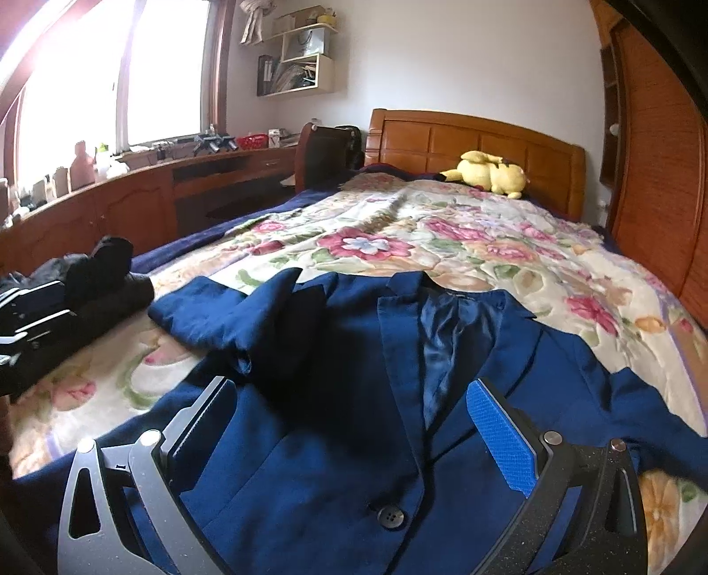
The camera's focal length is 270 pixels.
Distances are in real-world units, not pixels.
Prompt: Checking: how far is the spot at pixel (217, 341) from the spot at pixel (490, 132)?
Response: 1753 millimeters

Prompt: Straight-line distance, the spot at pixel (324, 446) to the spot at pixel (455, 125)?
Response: 1762 millimeters

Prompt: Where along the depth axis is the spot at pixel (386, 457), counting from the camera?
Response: 186 millimeters

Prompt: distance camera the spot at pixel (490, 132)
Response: 1249 millimeters

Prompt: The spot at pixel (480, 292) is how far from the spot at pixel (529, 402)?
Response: 236 millimeters

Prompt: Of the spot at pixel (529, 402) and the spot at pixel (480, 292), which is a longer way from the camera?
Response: the spot at pixel (480, 292)

